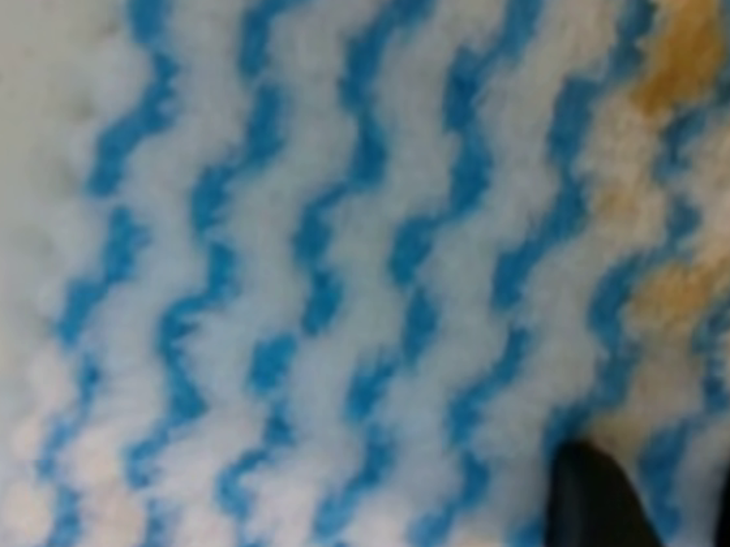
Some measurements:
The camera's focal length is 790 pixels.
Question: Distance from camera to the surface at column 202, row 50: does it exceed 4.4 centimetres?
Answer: Yes.

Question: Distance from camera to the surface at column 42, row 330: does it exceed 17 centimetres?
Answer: No.

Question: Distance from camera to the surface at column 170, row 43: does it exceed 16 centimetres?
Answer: No.

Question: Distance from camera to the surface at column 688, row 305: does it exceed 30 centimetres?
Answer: No.

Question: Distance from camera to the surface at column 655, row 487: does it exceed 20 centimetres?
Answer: No.

